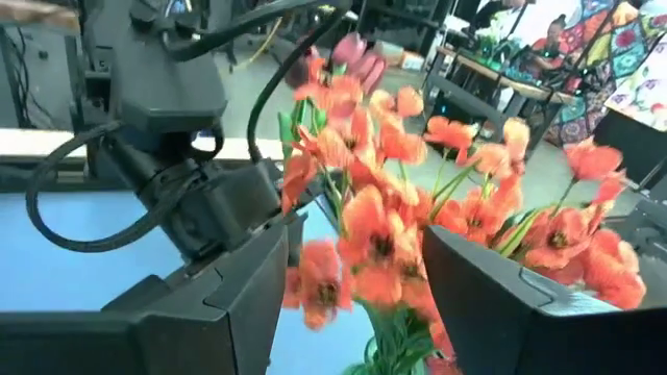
From the lens, the red artificial flower at (x=594, y=160) is about 0.157 meters away.
You point straight at the red artificial flower at (x=594, y=160) after moving 0.112 meters to the right and 0.011 meters up.
